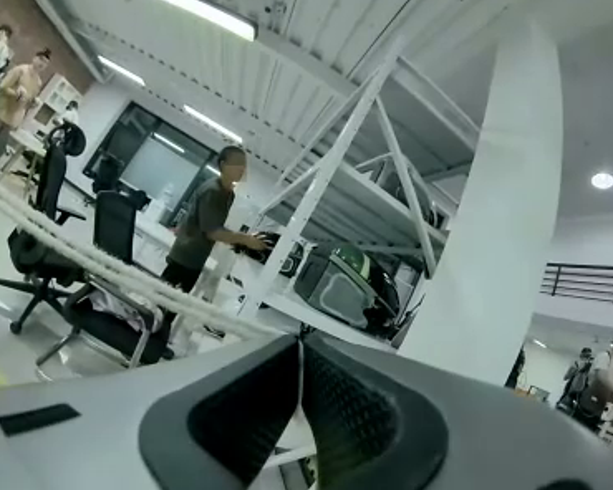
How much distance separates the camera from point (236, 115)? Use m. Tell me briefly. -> Estimated at 3.79 metres.
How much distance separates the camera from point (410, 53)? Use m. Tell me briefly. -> Estimated at 1.52 metres.
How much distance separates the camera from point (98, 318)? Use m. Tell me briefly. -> Estimated at 0.95 metres.
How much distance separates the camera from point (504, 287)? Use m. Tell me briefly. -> Estimated at 0.53 metres.
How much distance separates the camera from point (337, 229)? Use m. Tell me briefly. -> Estimated at 1.52 metres.
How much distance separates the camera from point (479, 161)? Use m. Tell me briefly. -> Estimated at 0.73 metres.
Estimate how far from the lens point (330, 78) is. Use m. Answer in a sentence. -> I'd say 2.05 metres.
